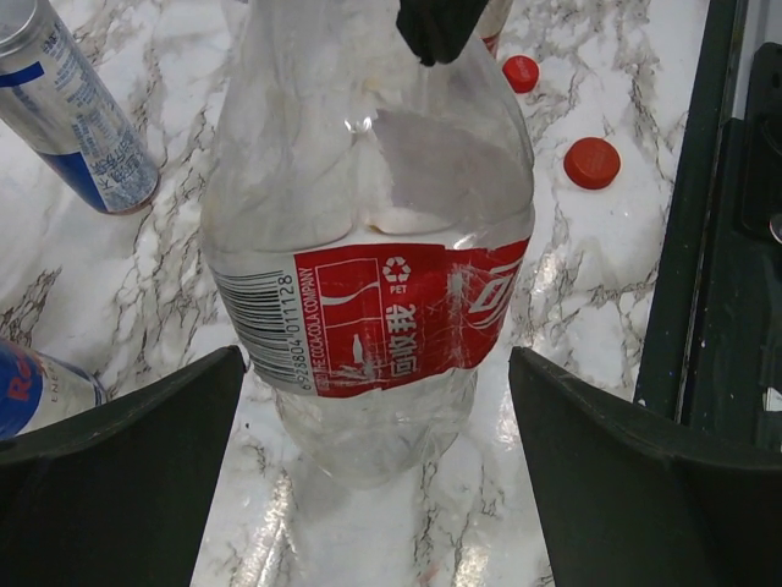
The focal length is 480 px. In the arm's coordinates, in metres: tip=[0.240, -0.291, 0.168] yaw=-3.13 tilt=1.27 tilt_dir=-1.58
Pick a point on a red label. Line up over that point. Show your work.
Red label: pixel (397, 314)
Where the gripper would land: (373, 359)
Gap right in the picture ≈ 0.004 m
Gap up in the picture ≈ -0.011 m (as if seen from straight overhead; perspective puts the point's pixel above the landing spot)
Picture right, in the arm's axes = (cos(yaw), sin(yaw)) = (cos(-3.13), sin(-3.13)) = (-1.000, -0.012)
Picture up, in the arm's axes = (-sin(yaw), cos(yaw)) = (0.012, -1.000)
Move = gap right · picture right + gap up · picture up = 0.004 · (-1.000, -0.012) + (-0.011) · (0.012, -1.000) = (-0.004, 0.011) m
Target = tip + move = (0.240, -0.291) + (-0.004, 0.011) = (0.236, -0.280) m
Distance to move = √((-0.004)² + 0.011²) = 0.012 m
Lined up already (within 0.02 m)? 0.012 < 0.02, so yes
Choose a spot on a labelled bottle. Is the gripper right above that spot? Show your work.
Labelled bottle: pixel (368, 217)
Where the gripper would land: (373, 359)
Gap right in the picture ≈ -0.002 m
Gap up in the picture ≈ 0.000 m
Picture right, in the arm's axes = (cos(yaw), sin(yaw)) = (cos(-3.13), sin(-3.13)) = (-1.000, -0.012)
Picture up, in the arm's axes = (-sin(yaw), cos(yaw)) = (0.012, -1.000)
Move = gap right · picture right + gap up · picture up = -0.002 · (-1.000, -0.012) + 0.000 · (0.012, -1.000) = (0.002, 0.000) m
Target = tip + move = (0.240, -0.291) + (0.002, 0.000) = (0.242, -0.291) m
Distance to move = √(0.002² + 0.000²) = 0.002 m
Lined up (within 0.02 m)? 0.002 < 0.02, so yes
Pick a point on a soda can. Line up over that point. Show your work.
Soda can: pixel (58, 104)
Where the gripper would land: (373, 359)
Gap right in the picture ≈ -0.157 m
Gap up in the picture ≈ 0.140 m
Picture right, in the arm's axes = (cos(yaw), sin(yaw)) = (cos(-3.13), sin(-3.13)) = (-1.000, -0.012)
Picture up, in the arm's axes = (-sin(yaw), cos(yaw)) = (0.012, -1.000)
Move = gap right · picture right + gap up · picture up = -0.157 · (-1.000, -0.012) + 0.140 · (0.012, -1.000) = (0.159, -0.138) m
Target = tip + move = (0.240, -0.291) + (0.159, -0.138) = (0.399, -0.429) m
Distance to move = √(0.159² + (-0.138)²) = 0.211 m
Lined up already (within 0.02 m)? 0.211 ≥ 0.02, so no
